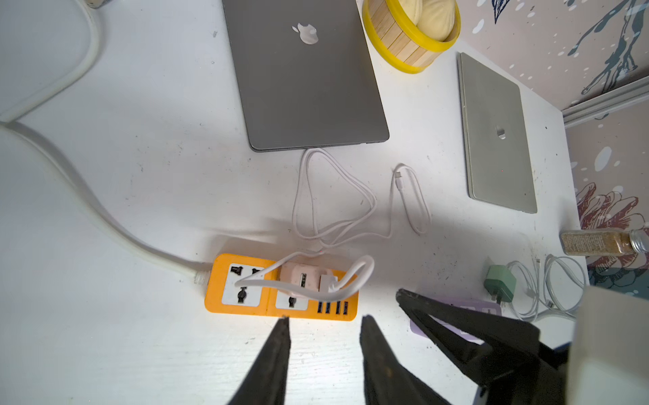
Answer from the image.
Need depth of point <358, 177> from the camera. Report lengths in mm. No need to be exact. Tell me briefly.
Along the camera's viewing axis, point <358, 177> is 328 millimeters out.

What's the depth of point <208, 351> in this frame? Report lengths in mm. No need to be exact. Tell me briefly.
From the viewpoint of this photo, point <208, 351> is 218 millimeters away.

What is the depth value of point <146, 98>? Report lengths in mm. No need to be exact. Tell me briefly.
The range from the camera to point <146, 98> is 235 millimeters.

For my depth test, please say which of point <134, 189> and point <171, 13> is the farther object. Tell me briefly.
Of the pair point <134, 189> and point <171, 13>, the one farther out is point <171, 13>.

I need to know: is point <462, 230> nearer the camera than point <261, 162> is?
no

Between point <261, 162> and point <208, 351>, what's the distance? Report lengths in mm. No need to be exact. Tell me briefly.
Point <208, 351> lies at a distance from point <261, 162> of about 190 millimeters.

